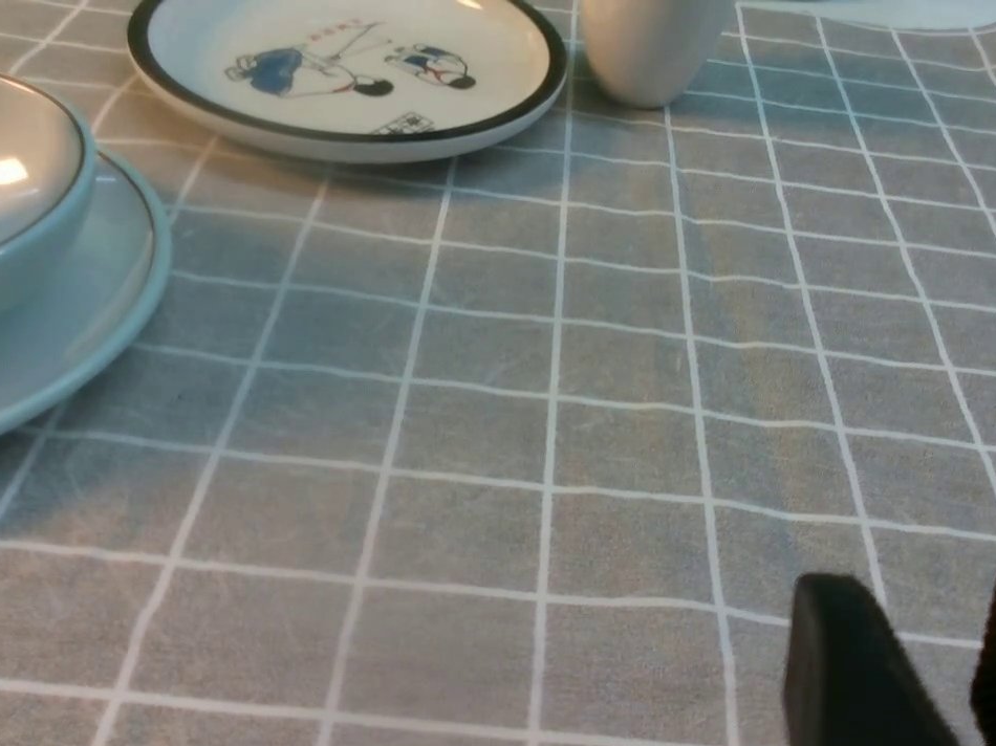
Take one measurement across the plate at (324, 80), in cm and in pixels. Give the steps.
Actual size ≈ 17.3 cm
Edges: (145, 81), (563, 81)
Apparent size = 563 − 145 = 418 px
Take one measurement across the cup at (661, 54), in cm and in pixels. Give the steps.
Actual size ≈ 5.8 cm
Edges: (586, 54), (709, 54)
Apparent size = 709 − 586 = 123 px
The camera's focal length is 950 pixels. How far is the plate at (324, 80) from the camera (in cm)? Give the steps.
Distance = focal length × actual size ÷ apparent size = 950 × 17.3 ÷ 418 = 39.3 cm
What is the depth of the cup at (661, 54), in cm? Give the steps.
Distance = focal length × actual size ÷ apparent size = 950 × 5.8 ÷ 123 = 44.8 cm
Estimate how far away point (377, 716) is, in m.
0.228
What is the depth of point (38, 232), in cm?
25.7
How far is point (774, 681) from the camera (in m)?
0.250
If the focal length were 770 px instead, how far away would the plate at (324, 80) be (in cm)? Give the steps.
Distance = focal length × actual size ÷ apparent size = 770 × 17.3 ÷ 418 = 31.9 cm
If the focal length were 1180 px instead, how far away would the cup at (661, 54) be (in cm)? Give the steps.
Distance = focal length × actual size ÷ apparent size = 1180 × 5.8 ÷ 123 = 55.6 cm
